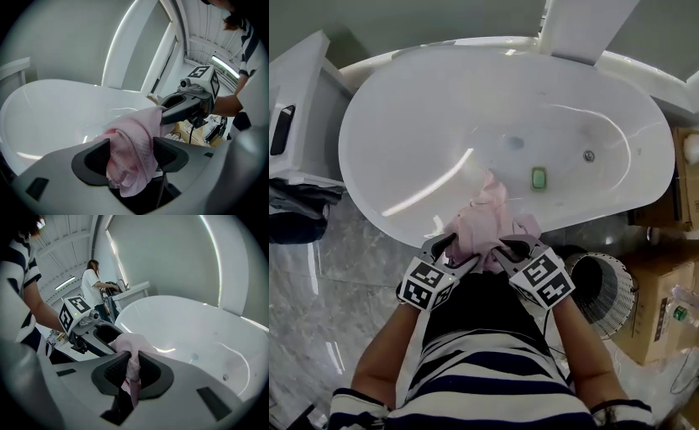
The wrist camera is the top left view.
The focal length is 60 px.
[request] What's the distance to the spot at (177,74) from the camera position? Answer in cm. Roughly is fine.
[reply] approximately 237 cm
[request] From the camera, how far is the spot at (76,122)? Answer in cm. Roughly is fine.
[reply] approximately 46 cm
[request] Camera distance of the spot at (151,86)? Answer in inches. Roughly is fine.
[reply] approximately 54 in
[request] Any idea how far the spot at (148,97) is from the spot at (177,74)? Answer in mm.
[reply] approximately 2612 mm
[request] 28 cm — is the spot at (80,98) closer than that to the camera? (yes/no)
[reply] no
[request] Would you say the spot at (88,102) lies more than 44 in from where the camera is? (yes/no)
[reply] no
